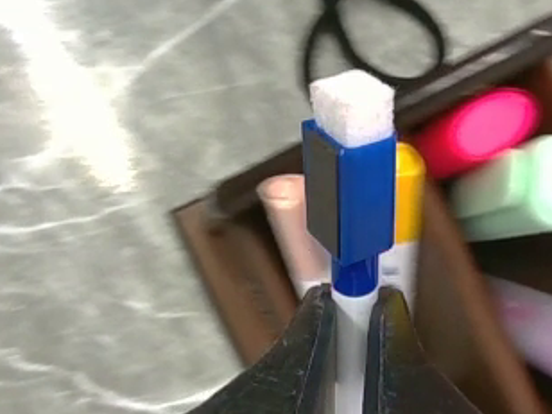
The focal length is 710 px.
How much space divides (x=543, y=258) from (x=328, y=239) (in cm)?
11.1

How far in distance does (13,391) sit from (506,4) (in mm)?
261

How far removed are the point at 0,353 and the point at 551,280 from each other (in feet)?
0.64

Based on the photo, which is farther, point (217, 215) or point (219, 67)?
point (219, 67)

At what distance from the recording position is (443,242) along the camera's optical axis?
18.8cm

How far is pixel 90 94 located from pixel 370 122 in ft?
0.65

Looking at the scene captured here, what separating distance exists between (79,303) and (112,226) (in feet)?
0.10

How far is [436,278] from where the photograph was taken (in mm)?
196

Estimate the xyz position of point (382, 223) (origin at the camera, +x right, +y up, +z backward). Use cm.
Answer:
(1.8, -0.3, -11.9)

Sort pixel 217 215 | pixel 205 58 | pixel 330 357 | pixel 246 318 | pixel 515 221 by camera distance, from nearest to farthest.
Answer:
1. pixel 330 357
2. pixel 515 221
3. pixel 217 215
4. pixel 246 318
5. pixel 205 58

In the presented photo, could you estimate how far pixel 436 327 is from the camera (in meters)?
0.21

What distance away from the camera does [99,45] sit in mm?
286

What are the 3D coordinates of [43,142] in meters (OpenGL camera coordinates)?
(-0.086, 0.024, -0.279)

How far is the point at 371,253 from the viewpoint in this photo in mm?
122

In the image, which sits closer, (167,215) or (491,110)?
(491,110)

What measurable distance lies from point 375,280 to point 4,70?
20.3cm

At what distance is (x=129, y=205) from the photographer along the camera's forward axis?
0.922 ft

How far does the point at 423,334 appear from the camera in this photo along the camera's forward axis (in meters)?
0.22

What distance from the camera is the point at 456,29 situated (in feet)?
1.02

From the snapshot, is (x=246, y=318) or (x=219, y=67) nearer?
(x=246, y=318)

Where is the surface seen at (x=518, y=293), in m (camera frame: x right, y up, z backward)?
(0.078, -0.028, -0.219)

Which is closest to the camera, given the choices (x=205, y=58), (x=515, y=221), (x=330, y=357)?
(x=330, y=357)

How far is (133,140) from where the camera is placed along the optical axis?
11.19 inches
